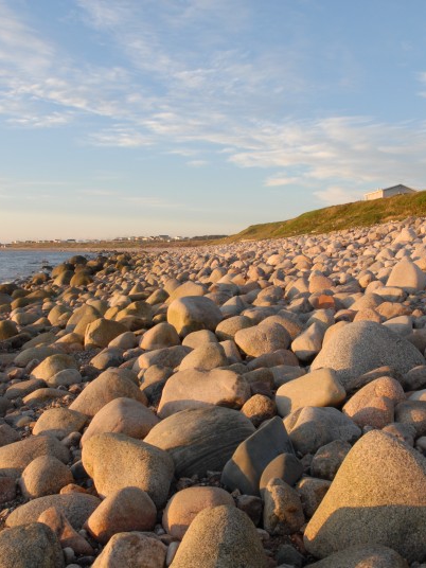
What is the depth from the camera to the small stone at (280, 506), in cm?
238.1
